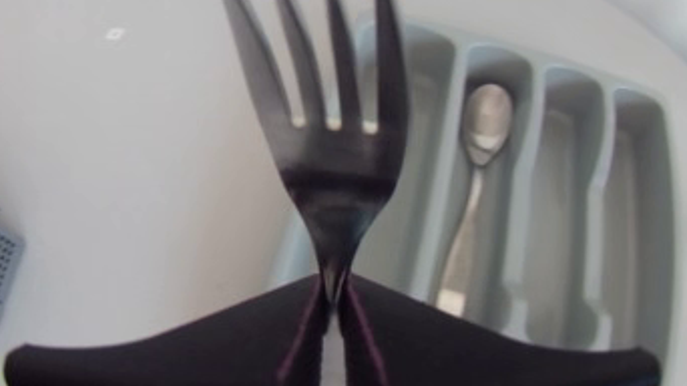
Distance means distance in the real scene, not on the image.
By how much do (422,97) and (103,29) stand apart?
346 mm

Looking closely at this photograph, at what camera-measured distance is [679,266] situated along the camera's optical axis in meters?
0.268

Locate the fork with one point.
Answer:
[318,127]

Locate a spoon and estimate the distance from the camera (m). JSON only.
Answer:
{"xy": [485, 127], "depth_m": 0.350}

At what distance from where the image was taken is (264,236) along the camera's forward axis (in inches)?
13.10

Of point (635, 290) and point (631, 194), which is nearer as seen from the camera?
point (635, 290)

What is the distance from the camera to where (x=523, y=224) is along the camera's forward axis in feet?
1.030

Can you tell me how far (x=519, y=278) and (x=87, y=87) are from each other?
0.417 meters

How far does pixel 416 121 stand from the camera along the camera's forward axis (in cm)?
37.1

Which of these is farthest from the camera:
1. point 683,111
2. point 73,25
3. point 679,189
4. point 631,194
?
point 73,25

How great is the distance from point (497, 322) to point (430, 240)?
0.222ft

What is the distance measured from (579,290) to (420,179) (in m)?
0.144

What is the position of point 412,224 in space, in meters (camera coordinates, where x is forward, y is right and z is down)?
(0.317, 0.048, 0.022)

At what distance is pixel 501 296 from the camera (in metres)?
0.278

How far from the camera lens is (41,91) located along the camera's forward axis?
0.390 meters

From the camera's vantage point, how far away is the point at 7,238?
29.1 cm

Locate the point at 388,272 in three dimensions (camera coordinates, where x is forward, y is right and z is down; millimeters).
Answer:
(318, 32, 56)

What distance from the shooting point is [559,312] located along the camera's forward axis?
29.7cm

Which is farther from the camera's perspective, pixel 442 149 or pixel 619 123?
pixel 619 123
